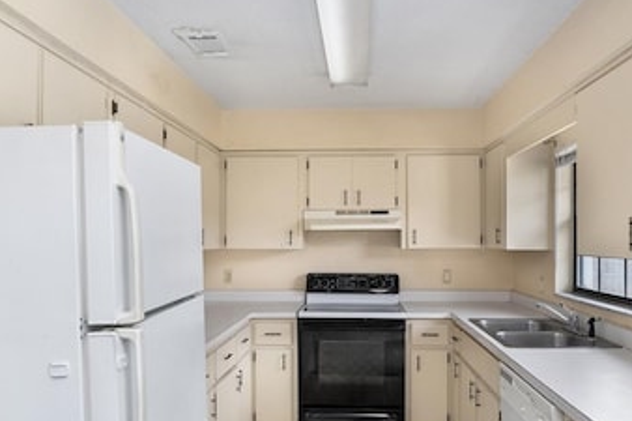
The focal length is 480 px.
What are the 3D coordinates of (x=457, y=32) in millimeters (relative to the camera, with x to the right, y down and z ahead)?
(729, -899, 2442)

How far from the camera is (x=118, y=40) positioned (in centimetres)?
232

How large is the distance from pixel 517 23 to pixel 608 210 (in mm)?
1069

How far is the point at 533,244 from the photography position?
301 cm

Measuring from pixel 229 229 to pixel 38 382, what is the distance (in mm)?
2742

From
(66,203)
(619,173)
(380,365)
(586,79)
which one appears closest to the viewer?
(66,203)

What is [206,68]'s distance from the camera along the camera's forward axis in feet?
10.1

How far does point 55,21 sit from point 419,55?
179 centimetres

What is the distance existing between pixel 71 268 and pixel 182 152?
2057mm

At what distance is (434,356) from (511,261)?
1.07 m

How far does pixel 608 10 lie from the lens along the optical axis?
1853 millimetres

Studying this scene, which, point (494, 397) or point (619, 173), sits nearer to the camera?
point (619, 173)

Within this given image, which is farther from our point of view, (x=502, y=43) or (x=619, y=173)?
(x=502, y=43)

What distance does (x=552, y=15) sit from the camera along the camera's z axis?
7.30 feet

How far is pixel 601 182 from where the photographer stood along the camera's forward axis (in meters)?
1.84

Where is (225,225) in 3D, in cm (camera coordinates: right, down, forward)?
(-71, 13, 392)

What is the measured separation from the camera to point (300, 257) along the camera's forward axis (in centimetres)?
407

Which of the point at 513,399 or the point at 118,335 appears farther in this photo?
the point at 513,399

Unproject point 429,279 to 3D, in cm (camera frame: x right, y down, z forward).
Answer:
(97, 59, 395)

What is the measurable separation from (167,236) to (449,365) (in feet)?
8.38

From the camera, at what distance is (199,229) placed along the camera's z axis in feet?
6.23

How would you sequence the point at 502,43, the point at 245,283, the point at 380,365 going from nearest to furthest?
the point at 502,43 < the point at 380,365 < the point at 245,283

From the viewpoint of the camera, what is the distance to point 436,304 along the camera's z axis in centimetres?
387
